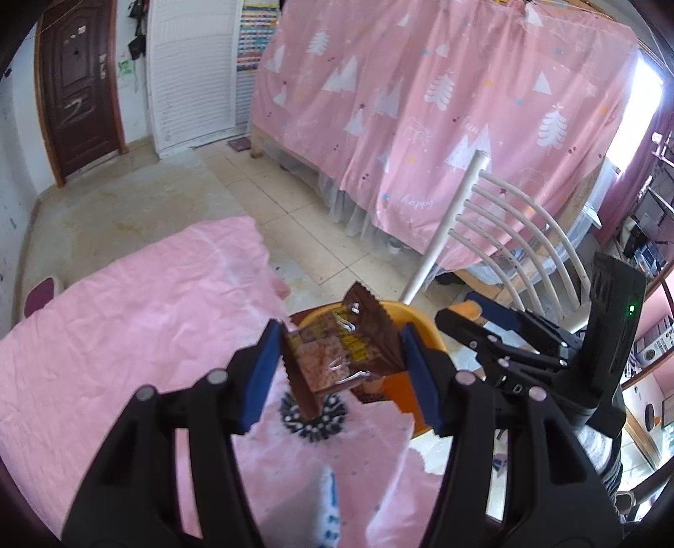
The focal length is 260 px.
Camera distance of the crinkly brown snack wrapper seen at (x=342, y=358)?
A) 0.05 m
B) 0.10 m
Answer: B)
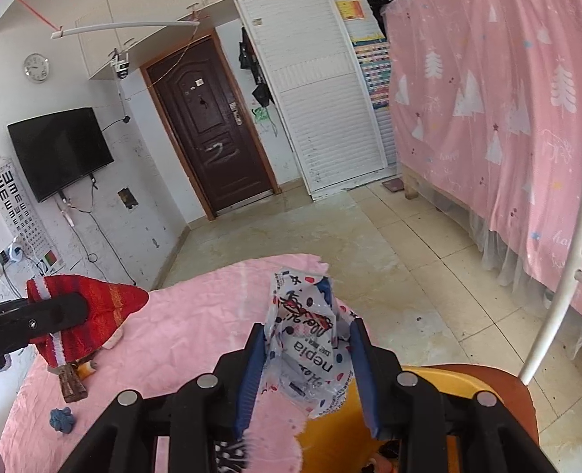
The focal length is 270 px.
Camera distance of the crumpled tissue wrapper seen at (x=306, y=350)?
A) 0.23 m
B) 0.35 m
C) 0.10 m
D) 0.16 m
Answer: C)
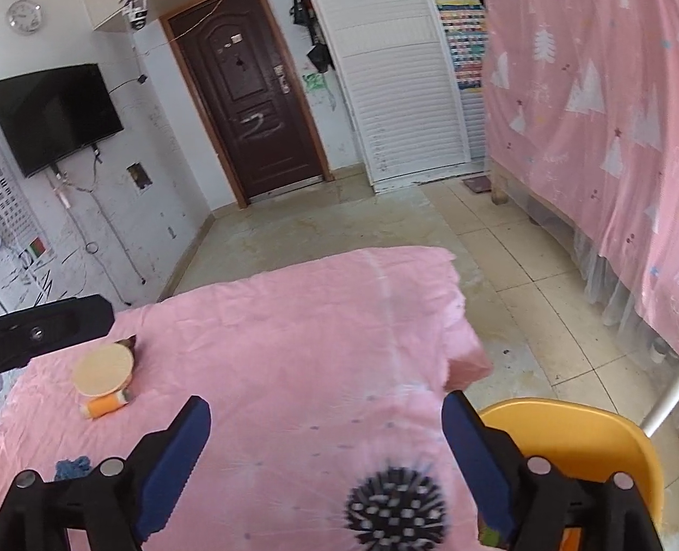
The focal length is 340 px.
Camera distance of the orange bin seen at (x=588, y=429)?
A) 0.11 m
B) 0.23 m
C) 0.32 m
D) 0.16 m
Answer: B)
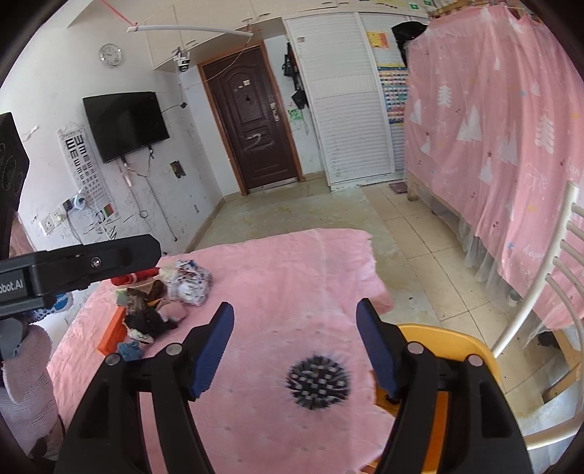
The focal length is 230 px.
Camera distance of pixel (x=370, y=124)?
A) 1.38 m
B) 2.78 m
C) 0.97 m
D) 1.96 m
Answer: D)
